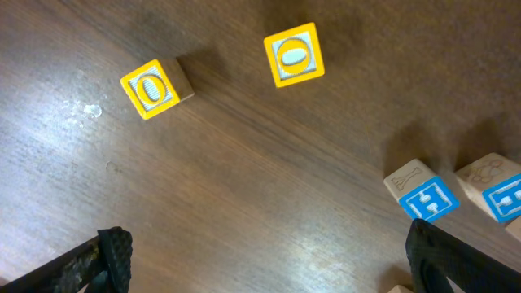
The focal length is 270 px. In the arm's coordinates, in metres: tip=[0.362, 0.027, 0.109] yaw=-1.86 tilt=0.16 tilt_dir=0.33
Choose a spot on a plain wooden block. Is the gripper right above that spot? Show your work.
Plain wooden block: at (492, 169)
Going straight down, the gripper lands at: (273, 142)
Error right in the picture ~ 0.153 m
Error up in the picture ~ -0.008 m
Picture right, in the arm's axes = (cos(yaw), sin(yaw)) = (cos(-1.86), sin(-1.86)) = (-0.285, -0.958)
Picture up, in the arm's axes = (-sin(yaw), cos(yaw)) = (0.958, -0.285)
Move = error right * picture right + error up * picture up = 0.153 * (-0.285, -0.958) + (-0.008) * (0.958, -0.285) = (-0.051, -0.144) m
New position = tip + move = (0.362, 0.027) + (-0.051, -0.144) = (0.311, -0.117) m
Length of the move = sqrt((-0.051)**2 + (-0.144)**2) = 0.153 m
Lined up (within 0.02 m)? 0.153 >= 0.02, so no
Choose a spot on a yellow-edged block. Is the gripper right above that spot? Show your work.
Yellow-edged block: at (156, 92)
Going straight down, the gripper lands at: (273, 142)
Error right in the picture ~ -0.076 m
Error up in the picture ~ 0.040 m
Picture right, in the arm's axes = (cos(yaw), sin(yaw)) = (cos(-1.86), sin(-1.86)) = (-0.285, -0.958)
Picture up, in the arm's axes = (-sin(yaw), cos(yaw)) = (0.958, -0.285)
Move = error right * picture right + error up * picture up = -0.076 * (-0.285, -0.958) + 0.040 * (0.958, -0.285) = (0.060, 0.061) m
New position = tip + move = (0.362, 0.027) + (0.060, 0.061) = (0.422, 0.088) m
Length of the move = sqrt(0.060**2 + 0.061**2) = 0.086 m
Lined up (within 0.02 m)? 0.086 >= 0.02, so no
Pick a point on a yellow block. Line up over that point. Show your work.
Yellow block: at (295, 41)
Going straight down, the gripper lands at: (273, 142)
Error right in the picture ~ 0.012 m
Error up in the picture ~ 0.071 m
Picture right, in the arm's axes = (cos(yaw), sin(yaw)) = (cos(-1.86), sin(-1.86)) = (-0.285, -0.958)
Picture up, in the arm's axes = (-sin(yaw), cos(yaw)) = (0.958, -0.285)
Move = error right * picture right + error up * picture up = 0.012 * (-0.285, -0.958) + 0.071 * (0.958, -0.285) = (0.065, -0.032) m
New position = tip + move = (0.362, 0.027) + (0.065, -0.032) = (0.427, -0.005) m
Length of the move = sqrt(0.065**2 + (-0.032)**2) = 0.072 m
Already lined up (within 0.02 m)? 0.072 >= 0.02, so no
